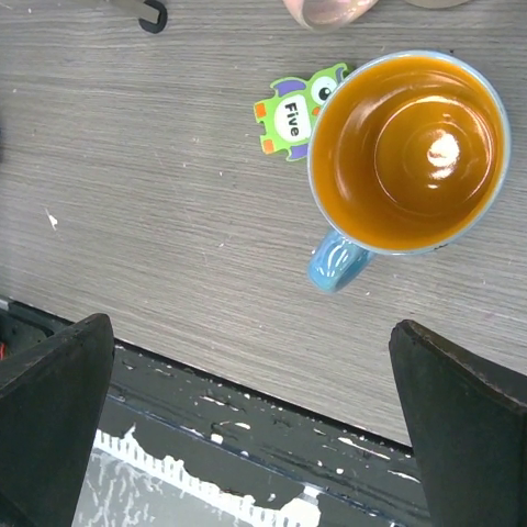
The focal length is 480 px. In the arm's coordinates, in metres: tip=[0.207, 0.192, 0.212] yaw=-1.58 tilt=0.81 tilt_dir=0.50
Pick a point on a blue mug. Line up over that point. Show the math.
Blue mug: at (410, 153)
Going straight down, the gripper lands at: (346, 270)
Gap right in the image ~ 0.013 m
Gap up in the image ~ 0.062 m
Image right, in the arm's axes = (cos(yaw), sin(yaw)) = (cos(-1.58), sin(-1.58)) = (-0.009, -1.000)
Image up, in the arm's axes = (-sin(yaw), cos(yaw)) = (1.000, -0.009)
Move = gap right * image right + gap up * image up = 0.013 * (-0.009, -1.000) + 0.062 * (1.000, -0.009) = (0.062, -0.014) m
Target = tip + move = (0.207, 0.192) + (0.062, -0.014) = (0.269, 0.178) m
Distance to move = sqrt(0.062**2 + (-0.014)**2) = 0.064 m
Lined up to begin with (within 0.02 m)? 0.064 >= 0.02, so no
